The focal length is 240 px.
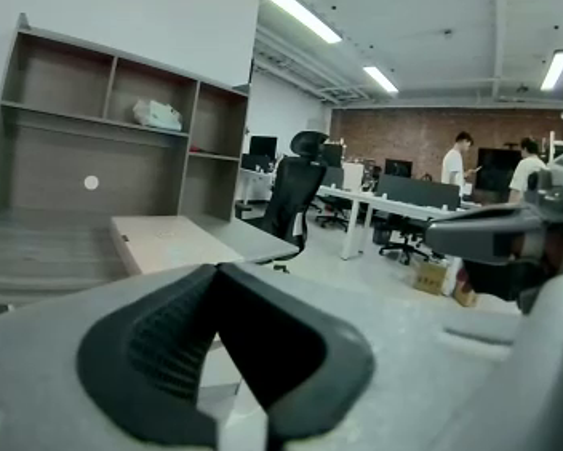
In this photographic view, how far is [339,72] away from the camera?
161.76 inches

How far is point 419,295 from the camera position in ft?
7.613

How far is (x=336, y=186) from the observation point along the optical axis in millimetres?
2951

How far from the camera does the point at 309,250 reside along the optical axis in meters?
3.076

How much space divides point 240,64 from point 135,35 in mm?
517

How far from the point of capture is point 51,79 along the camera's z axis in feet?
1.427

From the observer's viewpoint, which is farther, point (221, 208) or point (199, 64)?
point (221, 208)

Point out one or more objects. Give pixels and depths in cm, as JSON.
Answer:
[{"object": "folder", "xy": [183, 242], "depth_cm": 58.0}]

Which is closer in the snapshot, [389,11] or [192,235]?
[192,235]

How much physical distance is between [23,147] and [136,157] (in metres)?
0.400

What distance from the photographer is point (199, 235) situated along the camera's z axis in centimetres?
64.5

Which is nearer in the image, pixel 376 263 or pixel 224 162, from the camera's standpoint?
pixel 224 162

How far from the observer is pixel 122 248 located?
507 millimetres

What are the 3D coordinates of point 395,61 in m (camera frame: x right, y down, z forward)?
(2.116, -2.592, 3.462)

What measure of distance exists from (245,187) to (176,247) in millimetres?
3445

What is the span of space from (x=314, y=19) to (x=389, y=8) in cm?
111.5

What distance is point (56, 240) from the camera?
466 millimetres

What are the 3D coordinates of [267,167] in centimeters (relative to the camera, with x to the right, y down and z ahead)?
(-19.2, -88.8, 367.7)
